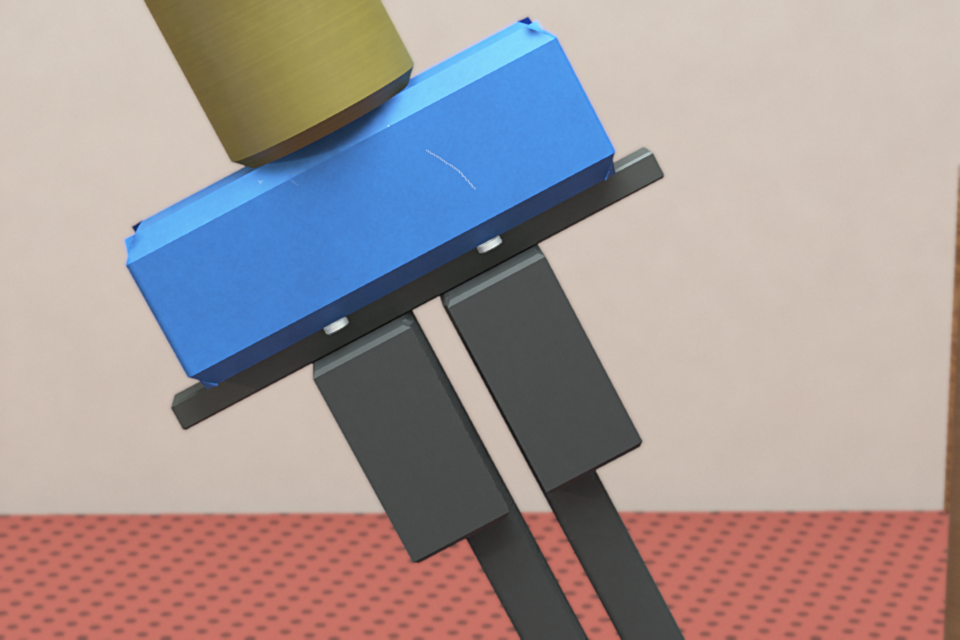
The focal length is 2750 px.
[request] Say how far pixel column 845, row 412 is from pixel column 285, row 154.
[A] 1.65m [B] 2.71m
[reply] B
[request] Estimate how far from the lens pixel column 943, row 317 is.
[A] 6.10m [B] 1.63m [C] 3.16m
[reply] C
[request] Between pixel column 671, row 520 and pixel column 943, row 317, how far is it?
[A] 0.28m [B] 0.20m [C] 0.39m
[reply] C
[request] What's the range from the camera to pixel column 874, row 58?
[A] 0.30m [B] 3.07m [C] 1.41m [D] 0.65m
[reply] B
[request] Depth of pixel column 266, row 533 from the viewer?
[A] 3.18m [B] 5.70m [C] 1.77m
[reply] A
